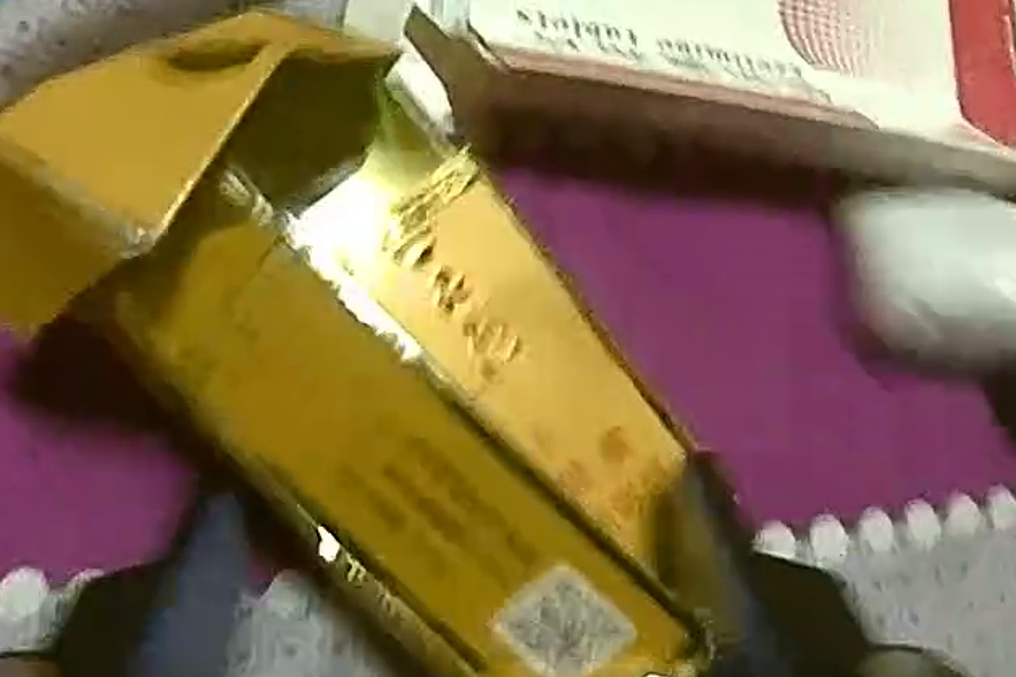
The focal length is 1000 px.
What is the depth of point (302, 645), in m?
0.110
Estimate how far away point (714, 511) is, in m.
0.106
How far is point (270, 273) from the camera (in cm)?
9.9
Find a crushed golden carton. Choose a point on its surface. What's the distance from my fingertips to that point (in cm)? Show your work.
Where the fingertips would meet: pixel (459, 516), depth ≈ 13.1 cm
Crushed golden carton: pixel (231, 196), depth ≈ 9.8 cm
Forward = object depth − fingertip depth = 9.8 − 13.1 = -3.3 cm
Right of the fingertips ≈ -2.3 cm
Down from the fingertips ≈ -4.1 cm
Total distance = √(forward² + right² + down²) = √((-3.3)² + (-2.3)² + (-4.1)²) = 5.7 cm
